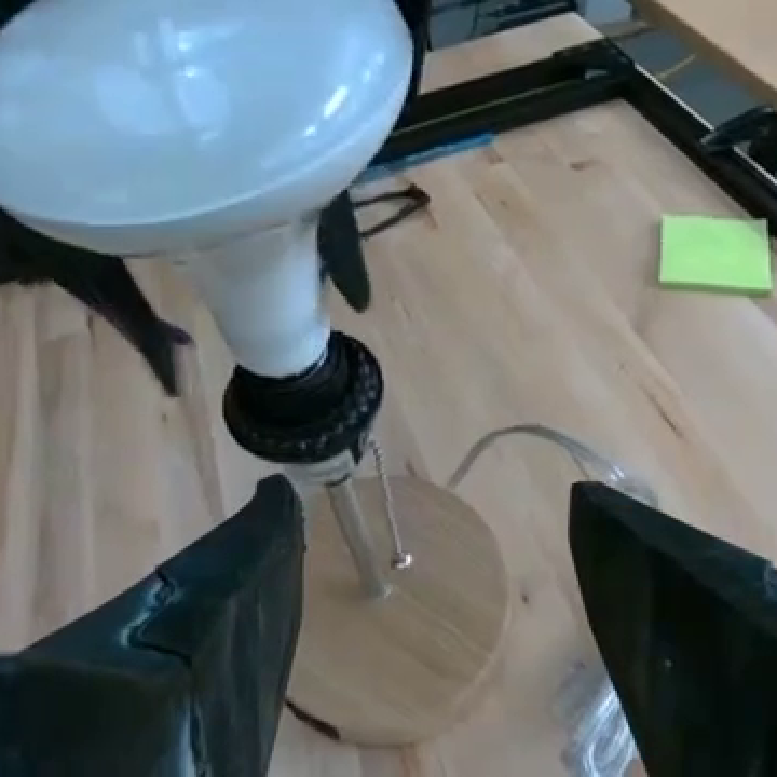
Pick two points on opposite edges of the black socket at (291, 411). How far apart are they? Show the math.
True size: about 5.4 cm
Edges: (232, 433), (380, 380)
Apparent size = sqrt((380 - 232)^2 + (433 - 380)^2) = 157 px
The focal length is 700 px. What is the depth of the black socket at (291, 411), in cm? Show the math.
Distance from the camera = focal length * true size / apparent size = 700 * 5.4 / 157 = 24.1 cm
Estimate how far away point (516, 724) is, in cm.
34.7
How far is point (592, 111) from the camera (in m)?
0.672
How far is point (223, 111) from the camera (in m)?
0.146
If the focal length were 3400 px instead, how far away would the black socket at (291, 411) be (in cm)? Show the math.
Distance from the camera = focal length * true size / apparent size = 3400 * 5.4 / 157 = 116.9 cm
